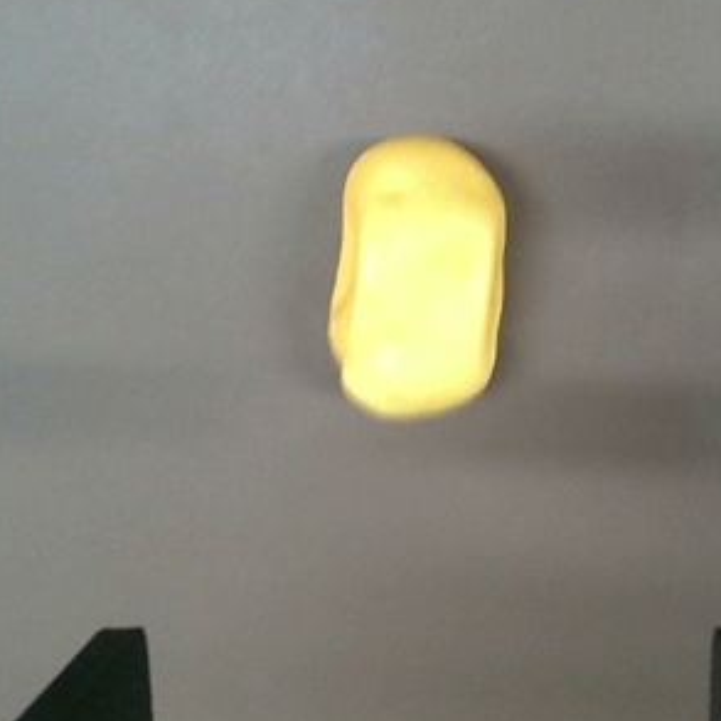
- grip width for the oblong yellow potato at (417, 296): 51 mm
